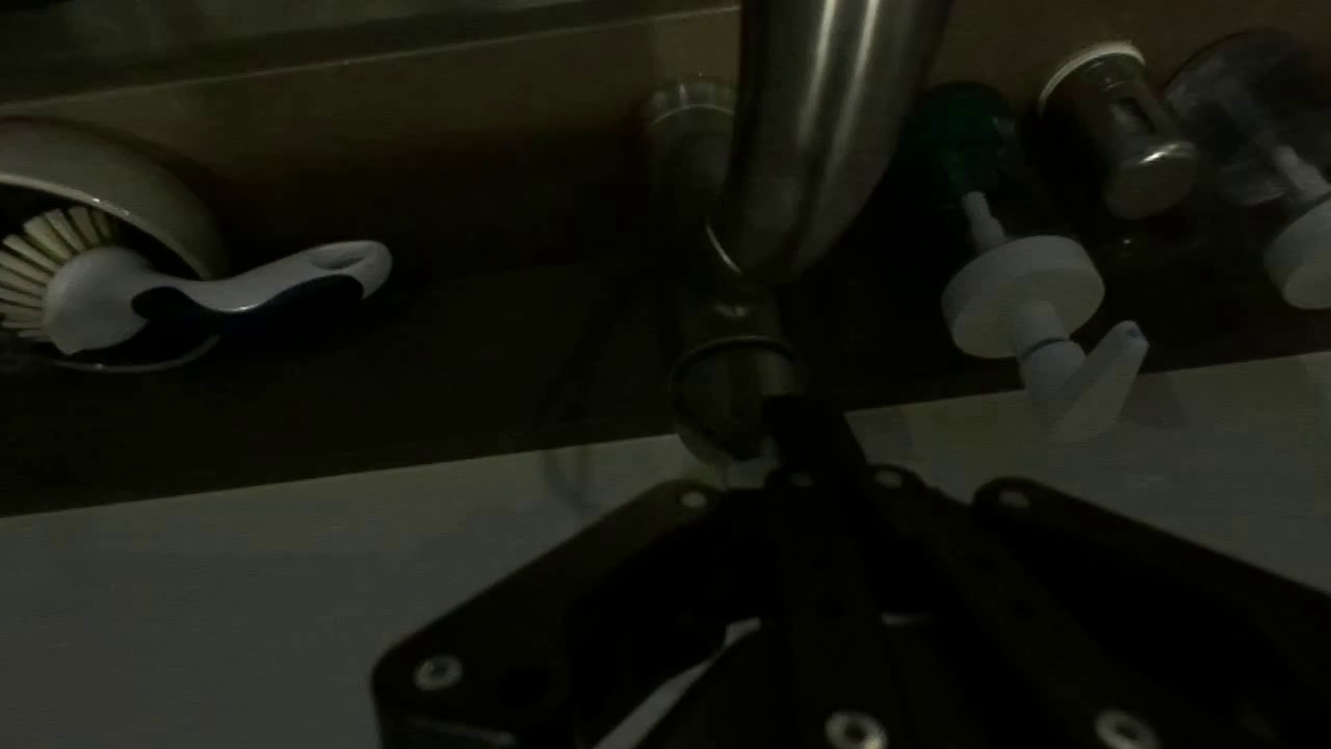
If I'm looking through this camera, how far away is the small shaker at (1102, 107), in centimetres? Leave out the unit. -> 32.7
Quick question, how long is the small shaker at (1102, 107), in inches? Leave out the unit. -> 3.1
